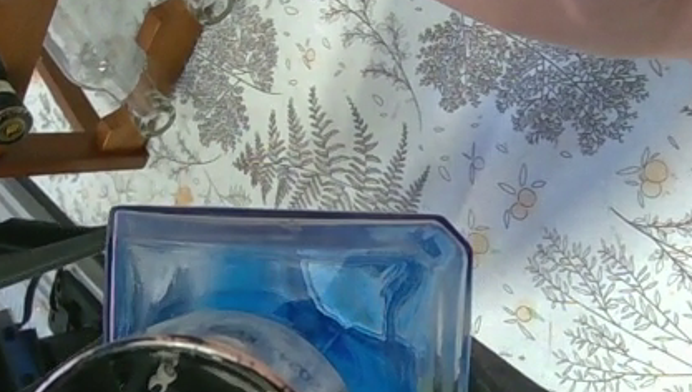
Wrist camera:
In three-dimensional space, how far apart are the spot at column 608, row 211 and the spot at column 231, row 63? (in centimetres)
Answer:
Best guess: 26.9cm.
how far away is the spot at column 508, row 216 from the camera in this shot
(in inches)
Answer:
About 14.6in.
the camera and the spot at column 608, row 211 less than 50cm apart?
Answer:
yep
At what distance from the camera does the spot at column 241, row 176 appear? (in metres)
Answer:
I'd estimate 0.496m.
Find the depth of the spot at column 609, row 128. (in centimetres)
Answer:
Maybe 33.6cm.
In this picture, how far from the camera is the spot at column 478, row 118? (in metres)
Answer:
Roughly 0.377m from the viewpoint.
